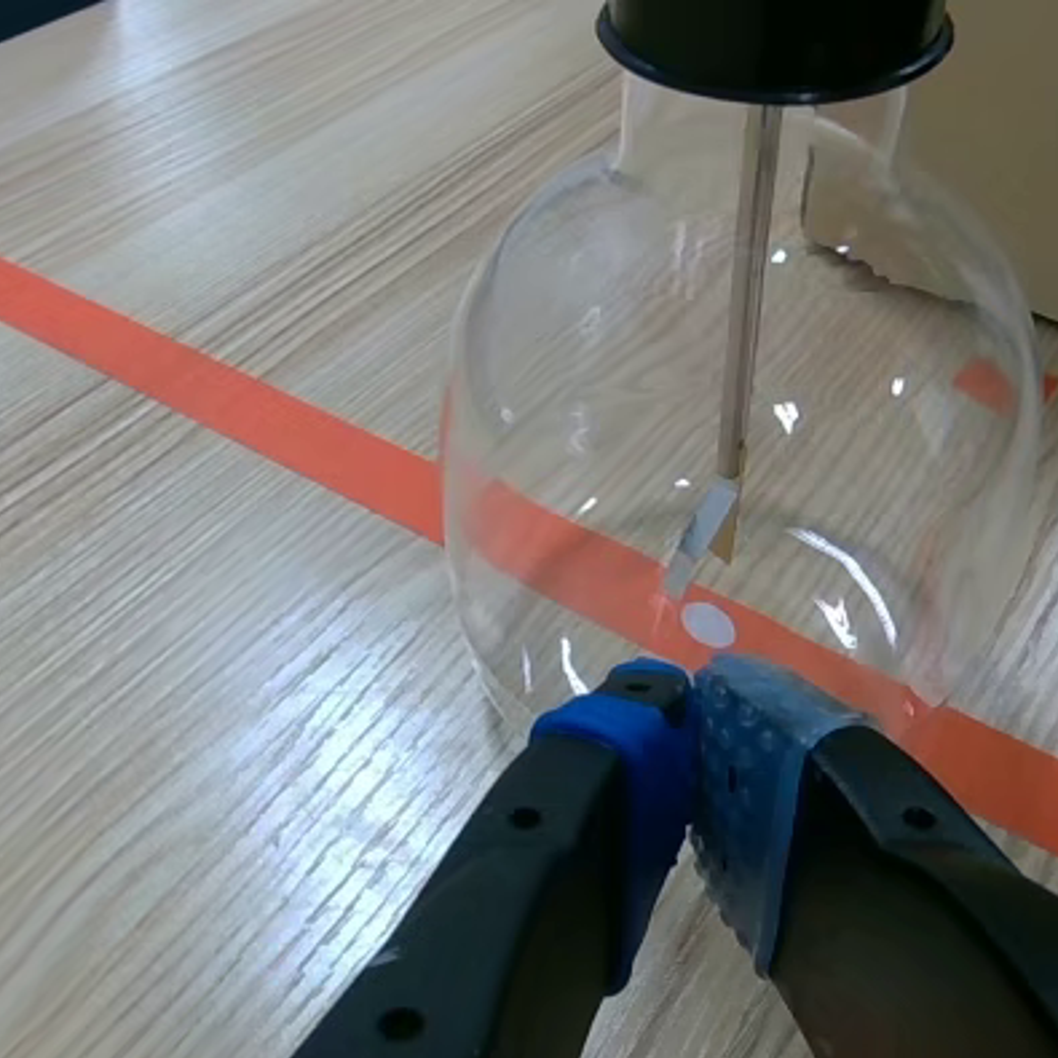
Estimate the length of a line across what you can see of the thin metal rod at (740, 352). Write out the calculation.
Actual size ≈ 5.8 cm
Edge pixels: (720, 555), (765, 107)
Size in pixels = √((765 - 720)² + (555 - 107)²) = 450 px
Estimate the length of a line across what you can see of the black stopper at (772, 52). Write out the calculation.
Actual size ≈ 3.7 cm
Edge pixels: (609, 52), (946, 52)
Size in pixels = 946 - 609 = 337 px
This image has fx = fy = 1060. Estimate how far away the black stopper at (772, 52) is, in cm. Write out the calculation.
Distance = focal length × actual size / size in pixels = 1060 × 3.7 / 337 = 11.6 cm
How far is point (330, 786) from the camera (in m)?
0.190
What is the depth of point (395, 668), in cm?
20.7
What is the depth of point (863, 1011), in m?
0.105
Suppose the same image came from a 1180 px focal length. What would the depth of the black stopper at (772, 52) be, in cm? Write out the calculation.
Distance = focal length × actual size / size in pixels = 1180 × 3.7 / 337 = 13.0 cm
